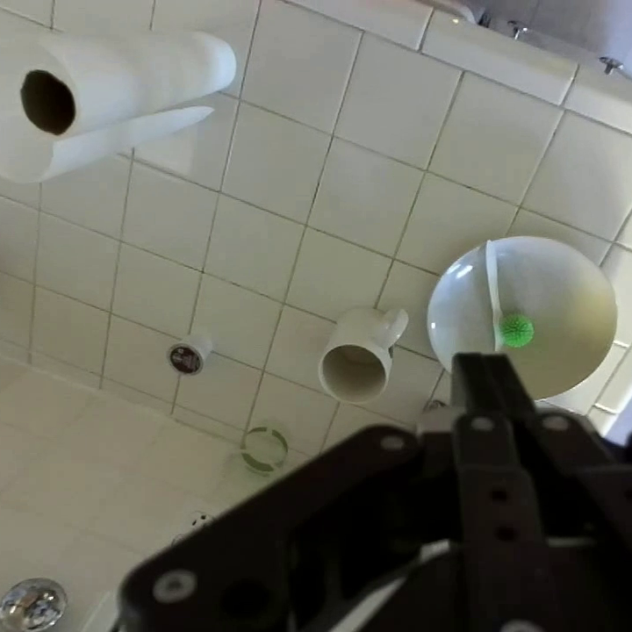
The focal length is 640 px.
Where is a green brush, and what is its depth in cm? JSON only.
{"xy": [516, 332], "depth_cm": 75.7}
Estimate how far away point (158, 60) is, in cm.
55.1
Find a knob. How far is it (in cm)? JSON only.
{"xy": [32, 603], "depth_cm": 33.5}
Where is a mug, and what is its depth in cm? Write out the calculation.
Position in the image: (357, 365)
Endpoints: (344, 401), (373, 309)
Span in pixels = √((373 − 344)² + (401 − 309)²) = 96 px
True span ≈ 11.7 cm
Distance = focal length × true span ÷ span in pixels = 640 × 11.7 ÷ 96 = 78.0 cm
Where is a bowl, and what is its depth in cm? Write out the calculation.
Position in the image: (563, 324)
Endpoints: (435, 285), (612, 340)
Span in pixels = √((612 − 435)² + (340 − 285)²) = 185 px
True span ≈ 21.4 cm
Distance = focal length × true span ÷ span in pixels = 640 × 21.4 ÷ 185 = 74.0 cm
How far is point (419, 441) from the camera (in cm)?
12.5
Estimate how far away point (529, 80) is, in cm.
65.6
